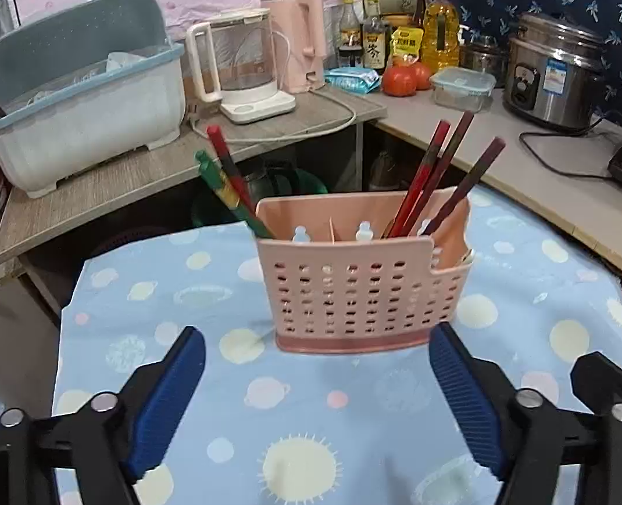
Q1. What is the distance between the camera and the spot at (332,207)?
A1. 31.6 centimeters

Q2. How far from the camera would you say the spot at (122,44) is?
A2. 60.3 centimeters

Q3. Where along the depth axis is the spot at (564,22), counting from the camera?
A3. 51.2 centimeters

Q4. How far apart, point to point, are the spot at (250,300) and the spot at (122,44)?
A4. 63.6 centimeters

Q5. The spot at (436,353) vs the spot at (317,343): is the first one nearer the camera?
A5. yes

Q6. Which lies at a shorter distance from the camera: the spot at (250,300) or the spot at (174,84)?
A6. the spot at (250,300)

